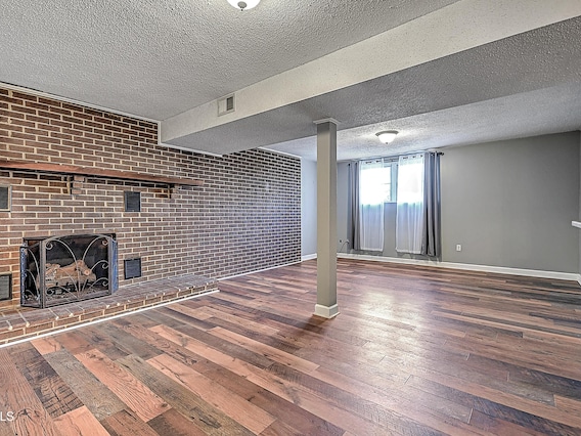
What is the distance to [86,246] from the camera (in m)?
3.41

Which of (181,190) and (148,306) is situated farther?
(181,190)

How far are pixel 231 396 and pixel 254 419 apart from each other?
248 millimetres

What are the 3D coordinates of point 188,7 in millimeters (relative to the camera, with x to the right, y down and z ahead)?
(-621, -1282, 1802)

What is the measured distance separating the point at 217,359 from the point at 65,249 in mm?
2317

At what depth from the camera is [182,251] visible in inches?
170

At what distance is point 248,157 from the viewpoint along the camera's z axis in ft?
17.4

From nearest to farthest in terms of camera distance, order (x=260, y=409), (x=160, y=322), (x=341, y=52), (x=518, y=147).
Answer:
1. (x=260, y=409)
2. (x=341, y=52)
3. (x=160, y=322)
4. (x=518, y=147)

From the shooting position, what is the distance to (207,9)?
1820mm

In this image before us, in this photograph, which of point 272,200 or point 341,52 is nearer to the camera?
point 341,52

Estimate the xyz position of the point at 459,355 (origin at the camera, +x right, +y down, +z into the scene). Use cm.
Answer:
(127, 103, 224)

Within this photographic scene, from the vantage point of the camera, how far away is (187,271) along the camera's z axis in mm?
4392

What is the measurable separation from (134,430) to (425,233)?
18.8 ft

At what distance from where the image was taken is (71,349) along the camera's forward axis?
92.3 inches

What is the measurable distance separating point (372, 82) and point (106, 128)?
3108 mm

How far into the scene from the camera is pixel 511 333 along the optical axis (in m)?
2.63

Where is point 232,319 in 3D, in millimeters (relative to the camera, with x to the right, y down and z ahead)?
(-588, 1033, 3006)

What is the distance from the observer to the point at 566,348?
2320 millimetres

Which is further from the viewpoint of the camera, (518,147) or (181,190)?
(518,147)

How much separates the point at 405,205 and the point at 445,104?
375cm

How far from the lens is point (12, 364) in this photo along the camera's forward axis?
210 cm

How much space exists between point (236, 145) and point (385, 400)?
3.51m

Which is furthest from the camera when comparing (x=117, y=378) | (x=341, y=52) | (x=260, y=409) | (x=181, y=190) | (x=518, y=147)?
(x=518, y=147)
